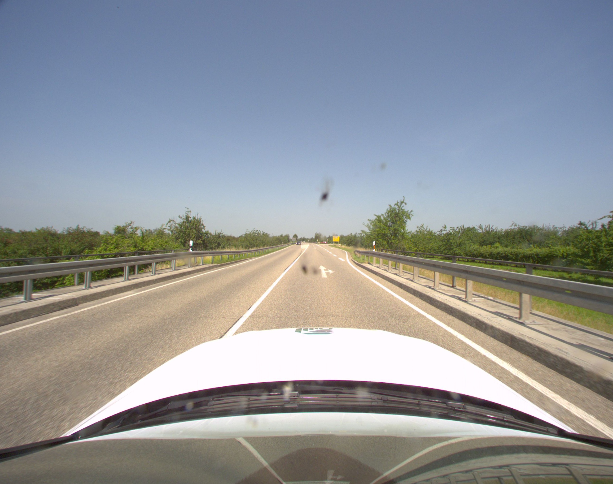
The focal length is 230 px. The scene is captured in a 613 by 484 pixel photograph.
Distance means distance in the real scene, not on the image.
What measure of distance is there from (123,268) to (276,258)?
41.4ft

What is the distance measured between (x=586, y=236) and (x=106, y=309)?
33231 millimetres

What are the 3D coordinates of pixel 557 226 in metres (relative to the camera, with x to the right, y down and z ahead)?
(59.21, -3.38, 55.07)

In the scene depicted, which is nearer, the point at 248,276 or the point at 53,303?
the point at 53,303

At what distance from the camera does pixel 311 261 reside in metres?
17.2

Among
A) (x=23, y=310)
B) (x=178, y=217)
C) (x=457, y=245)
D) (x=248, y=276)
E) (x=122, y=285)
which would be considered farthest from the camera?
(x=457, y=245)

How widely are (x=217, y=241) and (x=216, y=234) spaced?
1866 millimetres

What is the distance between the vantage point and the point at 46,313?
4806 mm

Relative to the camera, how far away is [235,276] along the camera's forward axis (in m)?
9.73

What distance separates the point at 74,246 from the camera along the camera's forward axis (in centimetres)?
2563

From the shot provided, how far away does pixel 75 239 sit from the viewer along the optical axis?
27.3 meters

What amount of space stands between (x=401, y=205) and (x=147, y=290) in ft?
76.5

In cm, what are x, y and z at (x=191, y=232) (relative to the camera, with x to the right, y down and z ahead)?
(-1420, -96, 2735)

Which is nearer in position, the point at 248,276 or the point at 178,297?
the point at 178,297

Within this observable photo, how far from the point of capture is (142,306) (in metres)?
5.38

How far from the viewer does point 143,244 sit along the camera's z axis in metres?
18.9

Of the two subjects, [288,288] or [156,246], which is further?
[156,246]

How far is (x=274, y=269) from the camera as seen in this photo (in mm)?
11966

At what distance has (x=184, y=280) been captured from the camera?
891 cm

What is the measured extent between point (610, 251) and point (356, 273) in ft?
76.4

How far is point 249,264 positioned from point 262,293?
9.46 metres

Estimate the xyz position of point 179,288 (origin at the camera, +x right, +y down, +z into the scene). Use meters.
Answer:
(-4.26, 1.53, 7.45)

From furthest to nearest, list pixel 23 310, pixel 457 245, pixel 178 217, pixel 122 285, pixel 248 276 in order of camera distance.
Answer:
1. pixel 457 245
2. pixel 178 217
3. pixel 248 276
4. pixel 122 285
5. pixel 23 310
